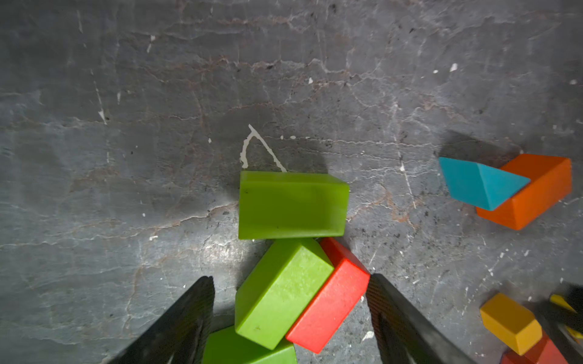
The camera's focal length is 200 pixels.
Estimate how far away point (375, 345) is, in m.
0.185
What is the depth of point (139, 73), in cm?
10.7
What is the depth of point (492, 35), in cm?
15.2
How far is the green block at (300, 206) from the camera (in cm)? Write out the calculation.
Physical size ≈ 5.9 cm
Opposite edges: (239, 204), (347, 208)
Apparent size = √((347 - 239)² + (208 - 204)²) = 108 px
Distance = focal length × physical size / apparent size = 200 × 5.9 / 108 = 10.9 cm
